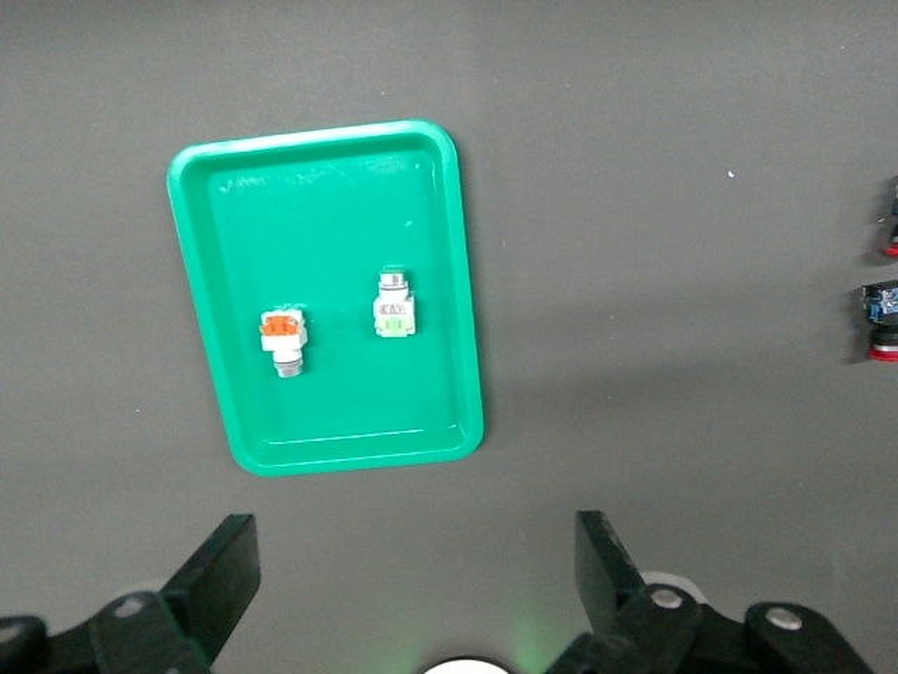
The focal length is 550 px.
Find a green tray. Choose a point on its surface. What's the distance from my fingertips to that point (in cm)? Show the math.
Where the fingertips would meet: pixel (419, 548), depth ~ 16.4 cm
Green tray: pixel (330, 184), depth ~ 51.2 cm
Ahead = object depth - fingertip depth = 51.2 - 16.4 = 34.8 cm
Right of the fingertips ~ -10.5 cm
Down from the fingertips ~ -21.1 cm
Distance = sqrt(ahead**2 + right**2 + down**2) = sqrt(34.8**2 + (-10.5)**2 + (-21.1)**2) = 42.0 cm
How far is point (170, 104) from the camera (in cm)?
49.3
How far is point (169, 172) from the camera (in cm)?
48.4
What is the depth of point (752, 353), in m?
0.557
